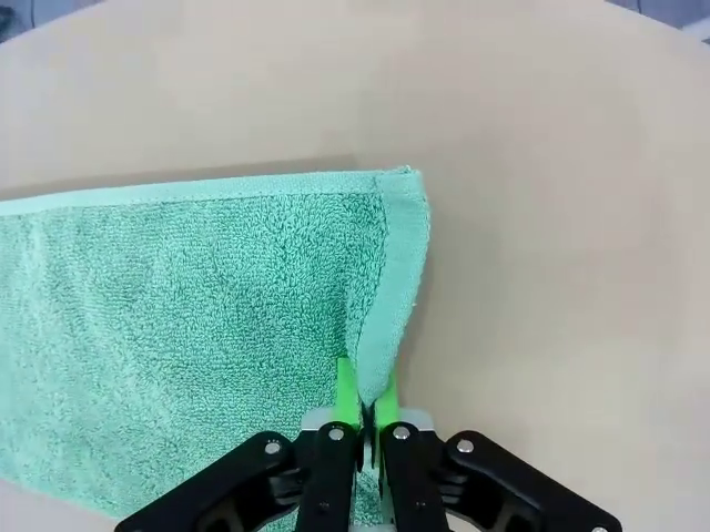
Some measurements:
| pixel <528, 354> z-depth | 161 mm |
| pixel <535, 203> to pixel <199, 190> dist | 130 mm |
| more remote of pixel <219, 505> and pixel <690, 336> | pixel <690, 336> |
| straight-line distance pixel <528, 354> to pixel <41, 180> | 239 mm |
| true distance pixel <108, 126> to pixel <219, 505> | 153 mm |
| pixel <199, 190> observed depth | 135 mm |
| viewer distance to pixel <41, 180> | 144 mm |
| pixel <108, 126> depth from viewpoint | 142 mm |
